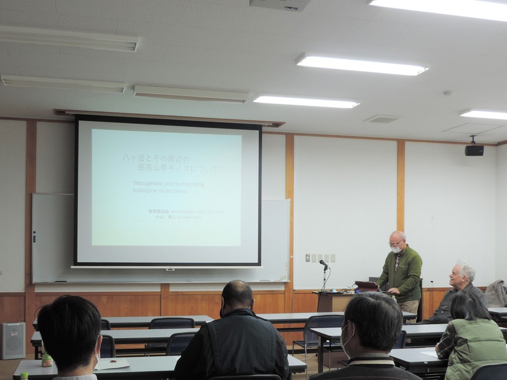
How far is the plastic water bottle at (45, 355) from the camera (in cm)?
362.7
